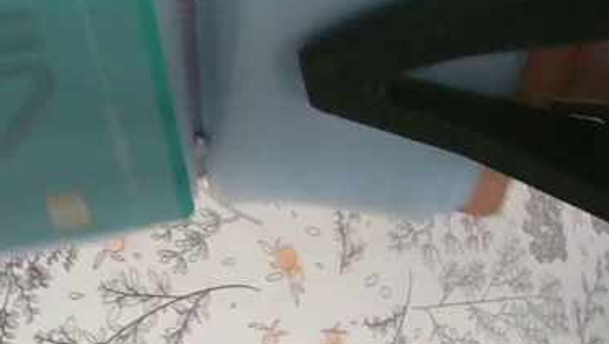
Which is farther away in this picture, the point at (542, 245) or the point at (302, 220)?
The point at (542, 245)
Which of the point at (328, 238) and the point at (61, 77) is at the front, depth-wise?
The point at (61, 77)
Taking depth into account, what's the distance between the point at (328, 238) and the point at (302, 220)?
1.9 centimeters
how far between the point at (43, 26) and the point at (542, 245)
45.4 centimeters
